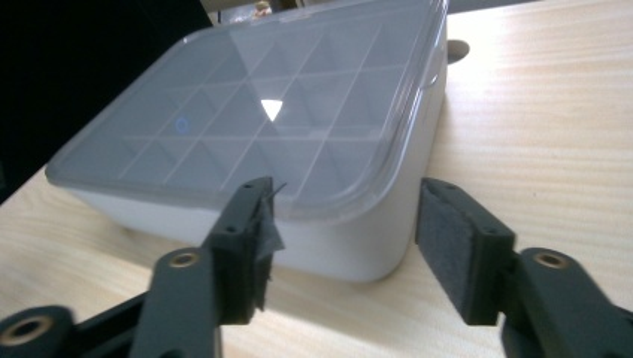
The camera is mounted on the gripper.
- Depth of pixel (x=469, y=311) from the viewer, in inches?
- 2.9 inches.
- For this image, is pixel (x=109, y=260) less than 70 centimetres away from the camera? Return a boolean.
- True
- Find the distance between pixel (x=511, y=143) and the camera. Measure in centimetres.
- 24.3 centimetres.
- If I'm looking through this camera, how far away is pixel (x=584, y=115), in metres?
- 0.238 metres.
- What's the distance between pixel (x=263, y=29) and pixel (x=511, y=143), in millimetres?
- 267 millimetres.
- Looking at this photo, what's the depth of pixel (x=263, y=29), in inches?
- 13.7 inches.
